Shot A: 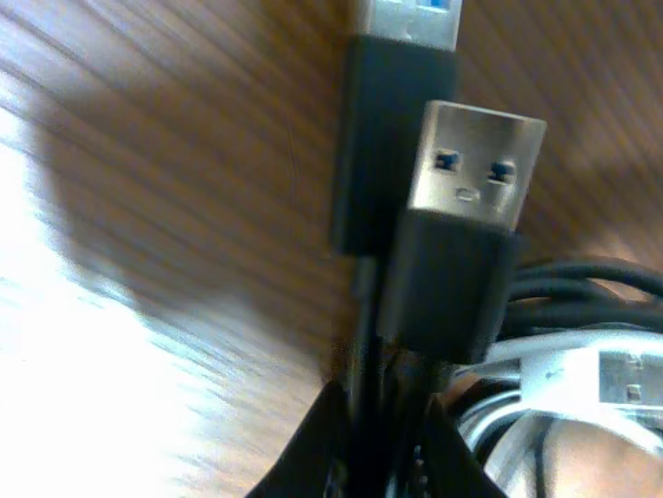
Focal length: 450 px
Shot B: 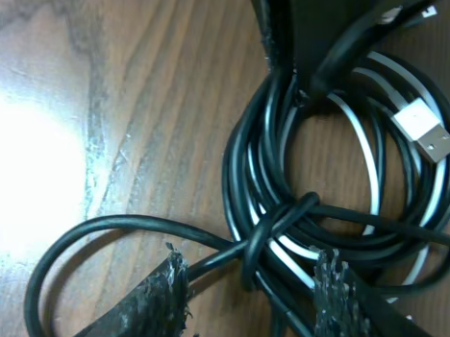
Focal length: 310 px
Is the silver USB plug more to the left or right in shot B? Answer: Right.
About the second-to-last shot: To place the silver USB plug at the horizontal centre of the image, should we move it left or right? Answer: Left.
